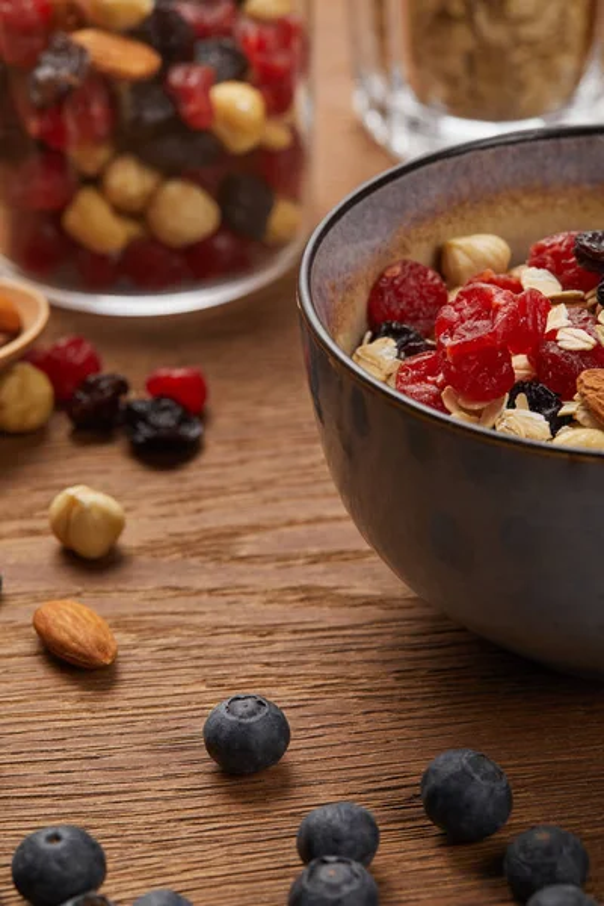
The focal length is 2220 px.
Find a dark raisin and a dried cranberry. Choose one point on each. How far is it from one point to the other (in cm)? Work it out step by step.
Dark raisin: pixel (180, 150), depth: about 50.4 cm
Dried cranberry: pixel (162, 428), depth: about 47.4 cm
Gap in the image plane: about 6.3 cm
Depth gap = 50.4 - 47.4 = 3.0 cm
Straight-line distance = sqrt(gap in the image plane^2 + depth gap^2) = sqrt(6.3^2 + 3.0^2) = 7.0 cm
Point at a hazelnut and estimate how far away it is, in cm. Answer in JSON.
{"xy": [86, 521], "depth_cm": 44.0}
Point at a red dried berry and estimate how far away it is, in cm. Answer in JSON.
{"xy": [406, 296], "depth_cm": 41.8}
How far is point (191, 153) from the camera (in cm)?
50.6
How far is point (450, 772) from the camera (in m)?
0.378
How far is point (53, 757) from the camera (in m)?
0.396
